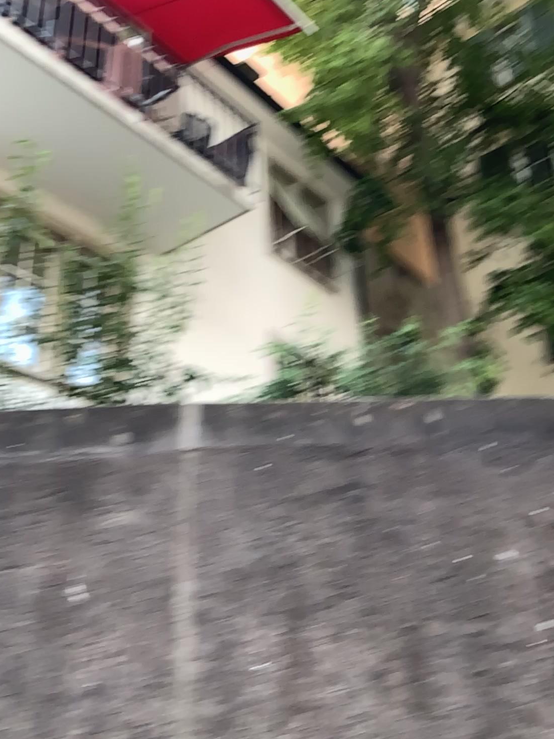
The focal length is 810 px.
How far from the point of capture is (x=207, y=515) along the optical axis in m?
2.21

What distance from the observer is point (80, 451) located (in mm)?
2274

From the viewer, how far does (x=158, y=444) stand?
2294 millimetres

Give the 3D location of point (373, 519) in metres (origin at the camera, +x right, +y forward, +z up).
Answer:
(0.27, 2.23, -0.41)

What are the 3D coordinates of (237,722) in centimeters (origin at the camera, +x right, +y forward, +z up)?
(-9, 197, -85)

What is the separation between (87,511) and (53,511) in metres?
0.09

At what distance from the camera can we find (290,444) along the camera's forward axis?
2310mm

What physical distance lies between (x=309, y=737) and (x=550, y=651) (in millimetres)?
659

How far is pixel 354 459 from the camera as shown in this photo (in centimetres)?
230

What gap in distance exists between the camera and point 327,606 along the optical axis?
6.94 ft

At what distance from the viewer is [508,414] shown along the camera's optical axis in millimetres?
2389

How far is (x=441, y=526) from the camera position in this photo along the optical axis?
2233 mm

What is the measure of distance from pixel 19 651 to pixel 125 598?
276 mm

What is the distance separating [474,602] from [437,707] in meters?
0.29

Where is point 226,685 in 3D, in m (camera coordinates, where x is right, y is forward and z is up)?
(-0.12, 2.01, -0.77)

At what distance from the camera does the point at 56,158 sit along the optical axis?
492 centimetres
